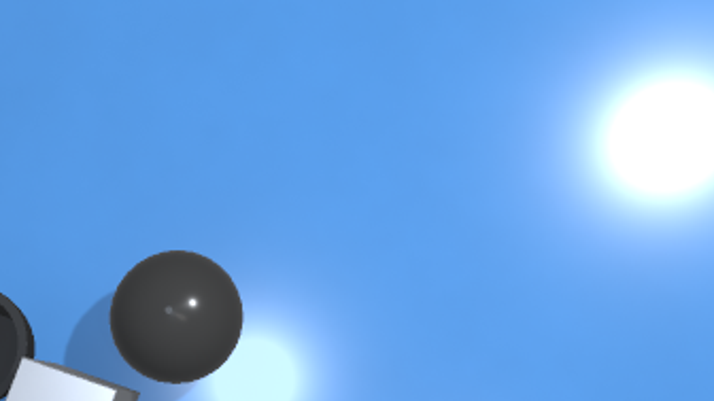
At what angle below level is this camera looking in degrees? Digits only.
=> 77
